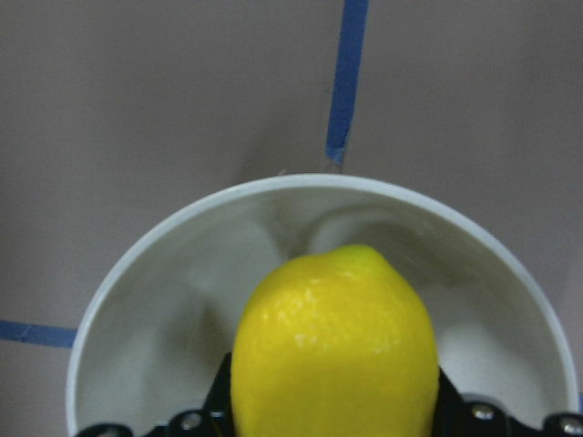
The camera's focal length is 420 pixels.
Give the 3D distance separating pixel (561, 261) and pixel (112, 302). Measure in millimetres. About 181 mm.
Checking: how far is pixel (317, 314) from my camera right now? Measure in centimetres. About 11.4 cm.
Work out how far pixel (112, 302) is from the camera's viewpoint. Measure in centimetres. About 12.7 cm.
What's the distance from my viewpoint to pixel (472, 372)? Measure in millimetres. About 174 mm.
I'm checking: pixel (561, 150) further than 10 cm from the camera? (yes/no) Yes.
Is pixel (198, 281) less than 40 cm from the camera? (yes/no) Yes.
